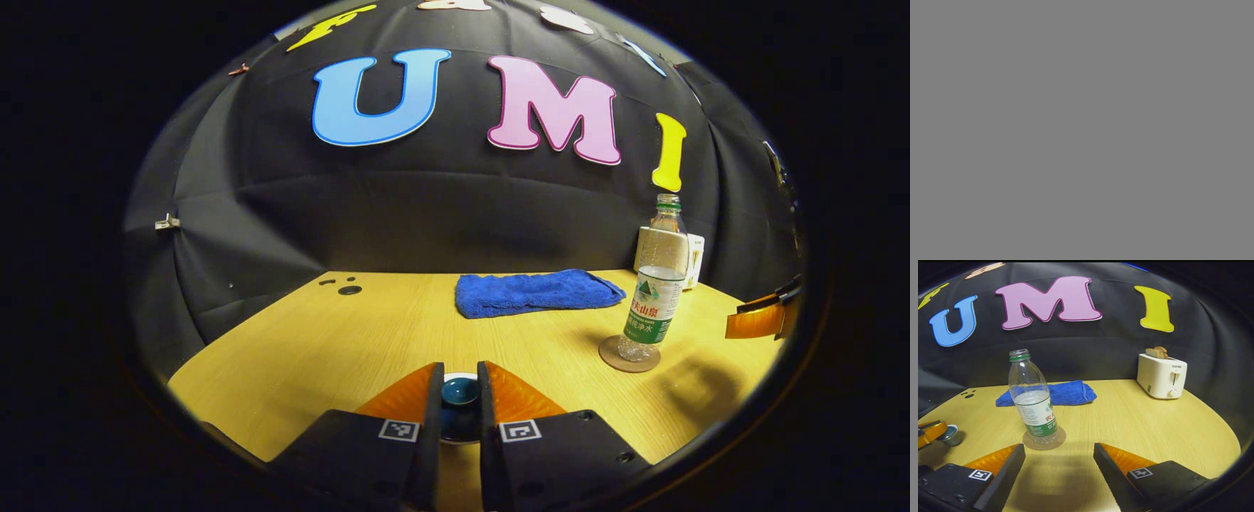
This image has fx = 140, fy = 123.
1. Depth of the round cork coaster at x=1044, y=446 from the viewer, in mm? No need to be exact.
Around 263 mm
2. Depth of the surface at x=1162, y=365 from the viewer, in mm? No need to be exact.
Around 459 mm
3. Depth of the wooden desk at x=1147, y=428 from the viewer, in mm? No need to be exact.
Around 332 mm
